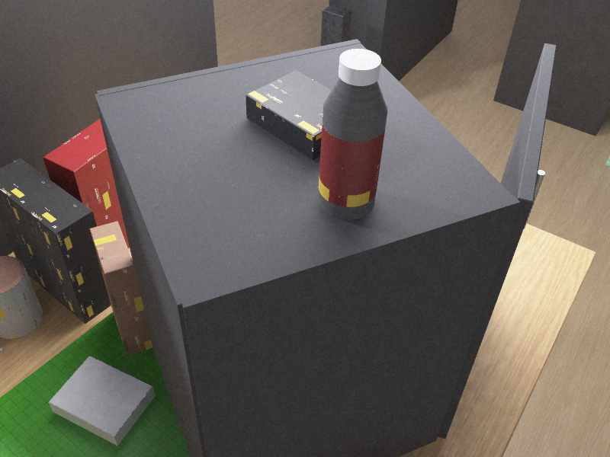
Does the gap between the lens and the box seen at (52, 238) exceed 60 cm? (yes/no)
yes
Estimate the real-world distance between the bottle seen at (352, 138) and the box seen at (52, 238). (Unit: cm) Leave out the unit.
54
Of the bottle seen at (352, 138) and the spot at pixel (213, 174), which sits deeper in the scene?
spot at pixel (213, 174)
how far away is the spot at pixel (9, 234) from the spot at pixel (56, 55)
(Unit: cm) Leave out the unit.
29
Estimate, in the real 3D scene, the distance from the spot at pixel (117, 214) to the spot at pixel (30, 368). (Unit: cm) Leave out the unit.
27
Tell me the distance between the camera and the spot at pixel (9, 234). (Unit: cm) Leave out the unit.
100
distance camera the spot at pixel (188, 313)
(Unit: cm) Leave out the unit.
48
